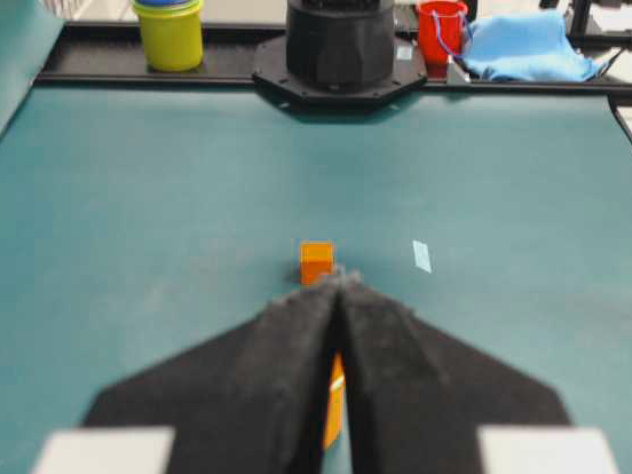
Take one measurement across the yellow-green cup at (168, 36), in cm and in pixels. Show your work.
Actual size: about 7.9 cm
Opposite edges: (141, 36), (202, 36)
Size in pixels = 202 - 141 = 61 px
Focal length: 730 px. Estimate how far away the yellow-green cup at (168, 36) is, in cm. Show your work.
Depth = focal length * actual size / size in pixels = 730 * 7.9 / 61 = 94.5 cm
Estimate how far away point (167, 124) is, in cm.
84.1
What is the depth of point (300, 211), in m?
0.685
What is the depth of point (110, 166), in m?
0.751
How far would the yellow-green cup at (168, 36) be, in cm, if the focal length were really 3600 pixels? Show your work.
Depth = focal length * actual size / size in pixels = 3600 * 7.9 / 61 = 466.2 cm
